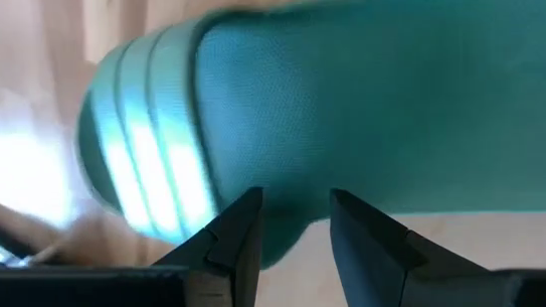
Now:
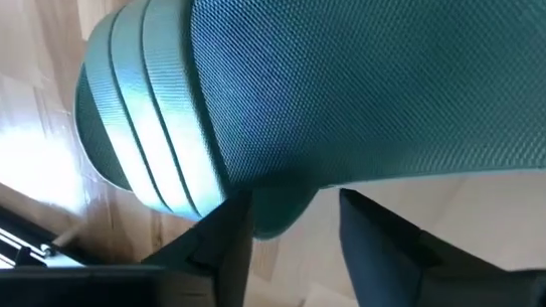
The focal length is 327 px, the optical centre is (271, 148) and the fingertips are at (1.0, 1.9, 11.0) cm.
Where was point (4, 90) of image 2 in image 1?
[2, 100]
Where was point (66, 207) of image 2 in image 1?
[50, 222]
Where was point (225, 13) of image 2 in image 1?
[231, 53]
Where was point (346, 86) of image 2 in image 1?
[342, 123]
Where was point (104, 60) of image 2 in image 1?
[108, 89]
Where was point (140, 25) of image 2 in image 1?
[148, 59]
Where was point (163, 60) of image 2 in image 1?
[167, 91]
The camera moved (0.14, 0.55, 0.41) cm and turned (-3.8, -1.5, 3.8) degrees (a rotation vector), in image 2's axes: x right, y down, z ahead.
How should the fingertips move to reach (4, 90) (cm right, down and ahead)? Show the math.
Same point in image 1: (2, 100)
Lens distortion: small
Without the rotation = (2, 100) rotated by (3.8, 1.5, -3.8) degrees = (10, 96)
Disparity in x = 10 - 4 = 6 px, too small to triangulate
Depth by eye ≈ 24.1 cm
Right of the camera ≈ -20.0 cm
Down from the camera ≈ -4.3 cm
Offset = (right, down, depth) - fingertips = (-20.0, -4.3, 24.1) - (1.0, 1.9, 11.0) = (-21.0, -6.2, 13.1) cm
Between the fingers? no
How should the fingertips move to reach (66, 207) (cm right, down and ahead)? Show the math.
Same point in image 1: (50, 222)
Lens distortion: small
Without the rotation = (50, 222) rotated by (3.8, 1.5, -3.8) degrees = (70, 212)
Disparity in y = 212 - 207 = 5 px, too small to triangulate
Depth by eye ≈ 28.9 cm
Right of the camera ≈ -18.4 cm
Down from the camera ≈ 5.3 cm
Offset = (right, down, depth) - fingertips = (-18.4, 5.3, 28.9) - (1.0, 1.9, 11.0) = (-19.4, 3.4, 17.9) cm
Between the fingers? no
